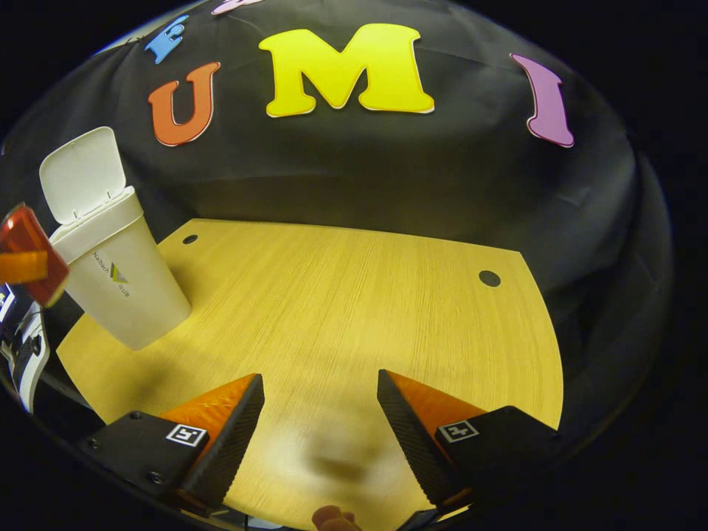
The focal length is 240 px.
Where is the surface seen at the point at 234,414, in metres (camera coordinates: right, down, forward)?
(-0.054, 0.082, 0.081)

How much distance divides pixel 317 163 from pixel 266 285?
0.33 meters

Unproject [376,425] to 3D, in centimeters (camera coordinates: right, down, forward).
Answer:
(3.8, 22.8, 23.5)

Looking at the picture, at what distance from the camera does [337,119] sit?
405 millimetres

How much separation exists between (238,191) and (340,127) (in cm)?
34.5

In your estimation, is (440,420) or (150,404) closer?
(440,420)

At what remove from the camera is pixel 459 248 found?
551mm

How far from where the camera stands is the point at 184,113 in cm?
40.1

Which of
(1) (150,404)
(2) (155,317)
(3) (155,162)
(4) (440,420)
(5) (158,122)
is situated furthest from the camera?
(3) (155,162)

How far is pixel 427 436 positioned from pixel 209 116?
0.74 meters

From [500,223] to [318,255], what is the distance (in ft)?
1.49

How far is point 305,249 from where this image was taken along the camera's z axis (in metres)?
0.54

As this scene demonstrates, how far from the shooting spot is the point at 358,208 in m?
0.56

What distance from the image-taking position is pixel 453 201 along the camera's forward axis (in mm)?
493

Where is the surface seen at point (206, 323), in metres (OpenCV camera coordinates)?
(-0.264, 0.119, 0.355)

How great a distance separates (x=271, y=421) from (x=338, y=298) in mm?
260

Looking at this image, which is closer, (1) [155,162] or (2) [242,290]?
(2) [242,290]

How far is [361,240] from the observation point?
1.873 ft

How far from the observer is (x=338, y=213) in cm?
58.4

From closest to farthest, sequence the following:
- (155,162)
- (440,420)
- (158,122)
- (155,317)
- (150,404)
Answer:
1. (440,420)
2. (150,404)
3. (155,317)
4. (158,122)
5. (155,162)

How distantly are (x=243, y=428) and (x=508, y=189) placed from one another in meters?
0.60

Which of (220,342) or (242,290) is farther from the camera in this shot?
(242,290)

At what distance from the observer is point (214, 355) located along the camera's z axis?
30.4cm
